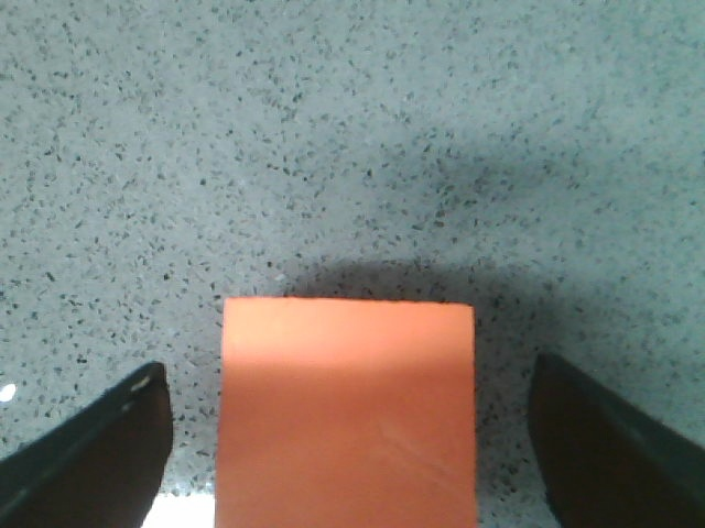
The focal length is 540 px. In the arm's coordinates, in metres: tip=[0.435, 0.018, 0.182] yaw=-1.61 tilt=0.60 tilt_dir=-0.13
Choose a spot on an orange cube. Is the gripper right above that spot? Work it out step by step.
Orange cube: at (349, 441)
Going straight down, the gripper lands at: (360, 399)
Error right in the picture ~ -0.003 m
Error up in the picture ~ -0.009 m
Picture right, in the arm's axes = (cos(yaw), sin(yaw)) = (cos(-1.61), sin(-1.61)) = (-0.039, -0.999)
Picture up, in the arm's axes = (-sin(yaw), cos(yaw)) = (0.999, -0.039)
Move = error right * picture right + error up * picture up = -0.003 * (-0.039, -0.999) + (-0.009) * (0.999, -0.039) = (-0.009, 0.003) m
Target = tip + move = (0.435, 0.018) + (-0.009, 0.003) = (0.426, 0.021) m
Distance to move = sqrt((-0.009)**2 + 0.003**2) = 0.009 m
Lined up (within 0.02 m)? 0.009 < 0.02, so yes
